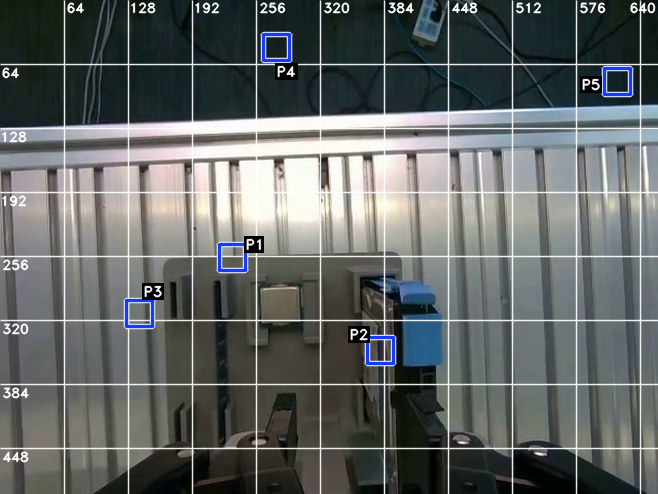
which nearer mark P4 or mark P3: mark P3
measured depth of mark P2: 9.8 in
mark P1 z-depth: 13.9 in
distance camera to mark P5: 49.5 in
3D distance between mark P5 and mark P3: 59.7 in
